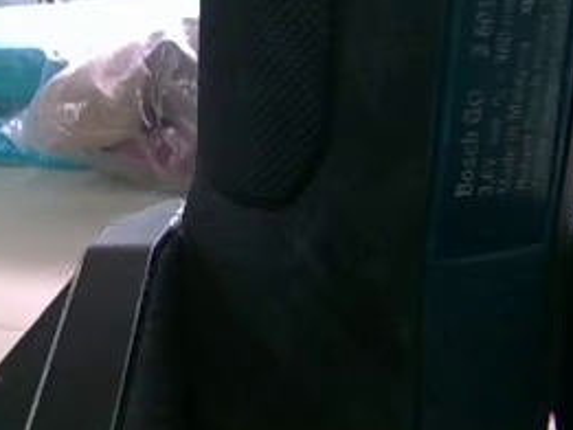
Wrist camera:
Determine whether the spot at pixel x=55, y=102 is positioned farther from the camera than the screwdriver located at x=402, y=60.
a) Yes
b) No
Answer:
a
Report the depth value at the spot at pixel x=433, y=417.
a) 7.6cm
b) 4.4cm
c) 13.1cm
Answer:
a
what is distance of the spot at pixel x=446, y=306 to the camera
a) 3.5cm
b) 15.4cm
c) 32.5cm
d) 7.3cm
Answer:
d
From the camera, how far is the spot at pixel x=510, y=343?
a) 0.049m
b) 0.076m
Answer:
b
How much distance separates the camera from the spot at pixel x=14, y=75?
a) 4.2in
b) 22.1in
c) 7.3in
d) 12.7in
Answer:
b
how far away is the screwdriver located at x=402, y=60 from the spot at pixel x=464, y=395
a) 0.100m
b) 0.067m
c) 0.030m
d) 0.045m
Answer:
c
